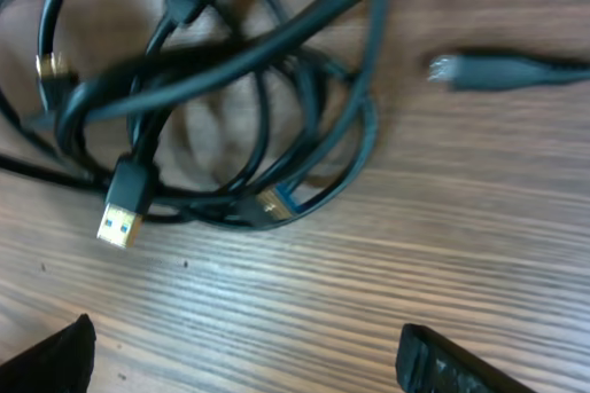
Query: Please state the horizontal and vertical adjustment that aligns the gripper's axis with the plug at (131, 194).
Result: 4.1 cm to the left / 2.2 cm up.
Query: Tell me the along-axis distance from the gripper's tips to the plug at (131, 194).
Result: ~4.4 cm.
